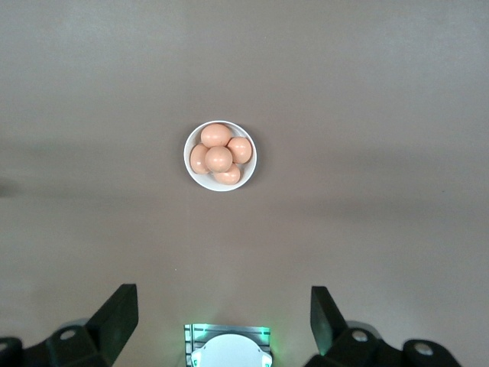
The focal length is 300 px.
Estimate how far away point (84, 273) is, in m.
0.629
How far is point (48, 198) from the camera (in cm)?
57.0
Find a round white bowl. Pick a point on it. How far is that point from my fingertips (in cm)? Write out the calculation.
Where the fingertips would meet: at (227, 292), depth ≈ 16.4 cm
Round white bowl: at (208, 181), depth ≈ 50.6 cm
Forward = object depth - fingertip depth = 50.6 - 16.4 = 34.2 cm
Right of the fingertips ≈ -5.5 cm
Down from the fingertips ≈ -6.5 cm
Distance = √(forward² + right² + down²) = √(34.2² + (-5.5)² + (-6.5)²) = 35.2 cm
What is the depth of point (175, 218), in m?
0.578
